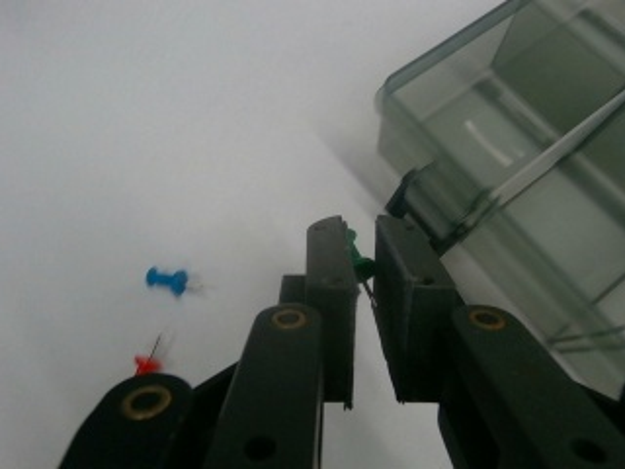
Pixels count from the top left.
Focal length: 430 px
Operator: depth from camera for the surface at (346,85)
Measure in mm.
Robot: 182 mm
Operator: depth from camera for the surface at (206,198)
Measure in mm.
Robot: 168 mm
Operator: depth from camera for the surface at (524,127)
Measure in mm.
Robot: 170 mm
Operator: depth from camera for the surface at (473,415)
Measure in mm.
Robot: 63 mm
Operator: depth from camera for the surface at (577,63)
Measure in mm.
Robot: 142 mm
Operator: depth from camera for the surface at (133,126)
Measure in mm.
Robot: 180 mm
